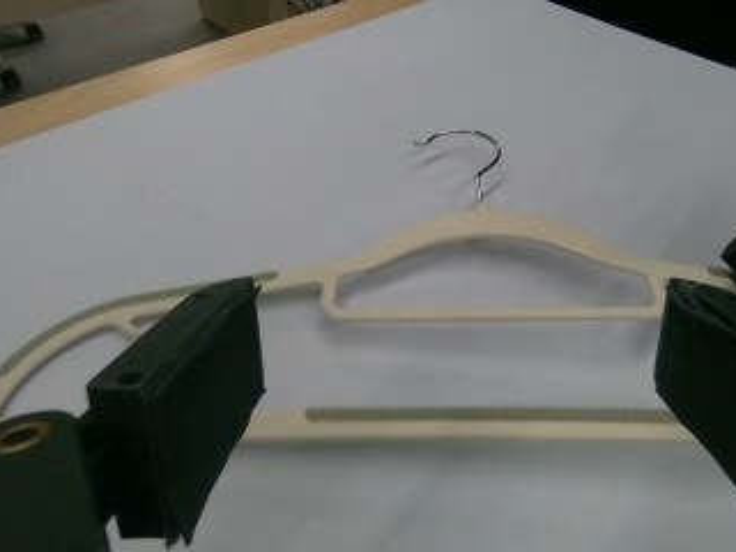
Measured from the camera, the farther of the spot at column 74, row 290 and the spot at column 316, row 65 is the spot at column 316, row 65.
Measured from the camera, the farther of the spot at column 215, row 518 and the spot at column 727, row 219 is the spot at column 727, row 219.
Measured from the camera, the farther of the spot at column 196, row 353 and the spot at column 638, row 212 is the spot at column 638, row 212.
